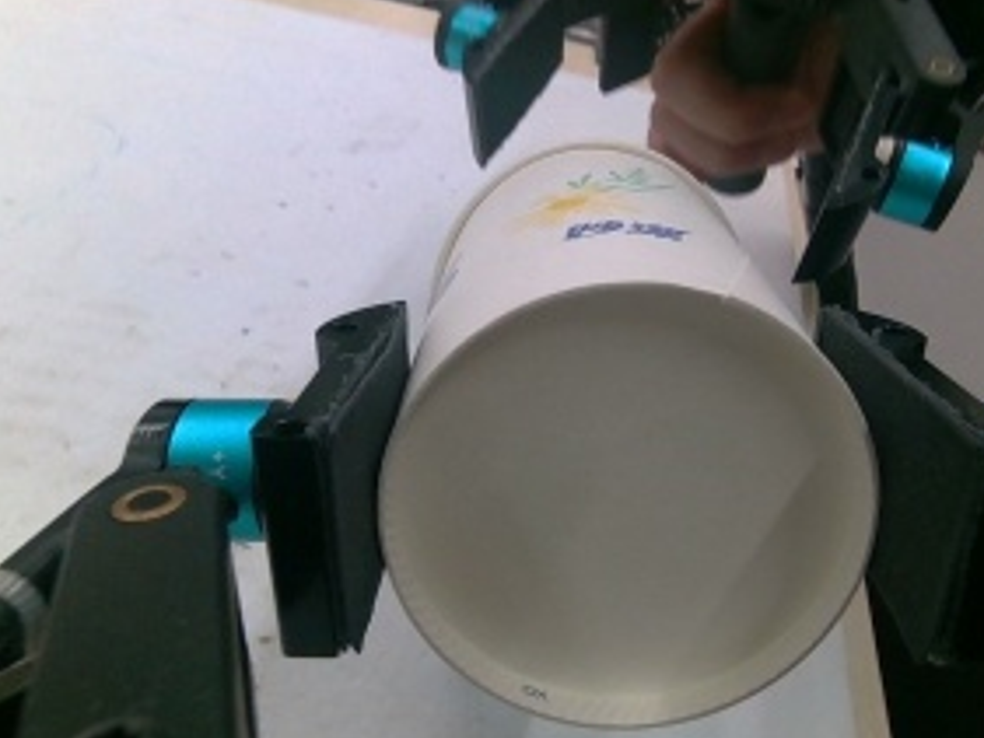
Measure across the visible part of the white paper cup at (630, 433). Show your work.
True size ≈ 5.2 cm
Edge pixels: (401, 597), (791, 319)
Size in the image = √((791 - 401)² + (597 - 319)²) = 479 px
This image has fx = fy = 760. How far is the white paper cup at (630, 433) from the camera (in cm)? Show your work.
Depth = focal length · true size / size in the image = 760 · 5.2 / 479 = 8.3 cm
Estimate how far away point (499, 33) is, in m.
0.166
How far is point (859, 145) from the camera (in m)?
0.153
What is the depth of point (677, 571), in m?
0.084
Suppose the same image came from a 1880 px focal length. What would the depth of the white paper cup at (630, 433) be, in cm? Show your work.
Depth = focal length · true size / size in the image = 1880 · 5.2 / 479 = 20.4 cm
